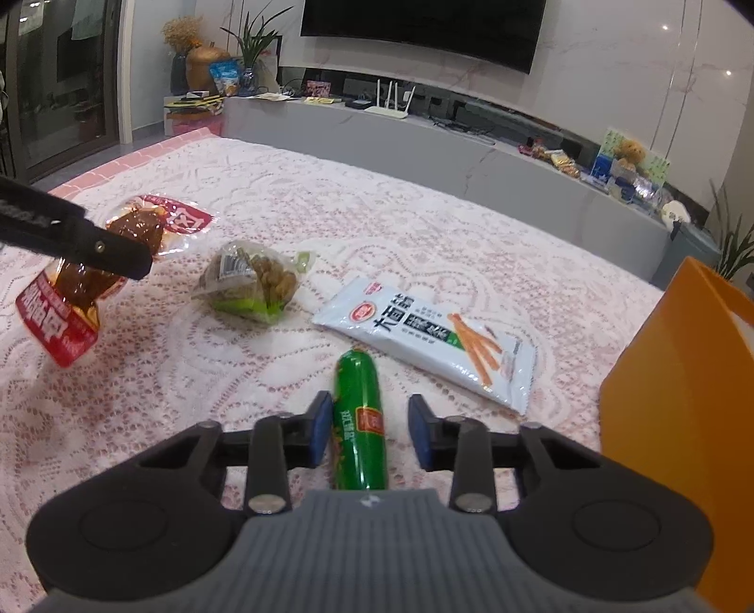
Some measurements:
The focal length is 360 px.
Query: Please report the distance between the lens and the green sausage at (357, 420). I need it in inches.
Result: It's about 5.3 in away.
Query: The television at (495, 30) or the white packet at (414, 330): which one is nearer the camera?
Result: The white packet.
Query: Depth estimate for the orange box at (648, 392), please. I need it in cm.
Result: Roughly 14.8 cm.
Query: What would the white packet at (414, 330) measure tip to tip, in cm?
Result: Best guess, 13.8 cm.
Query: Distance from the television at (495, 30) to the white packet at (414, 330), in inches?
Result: The distance is about 65.6 in.
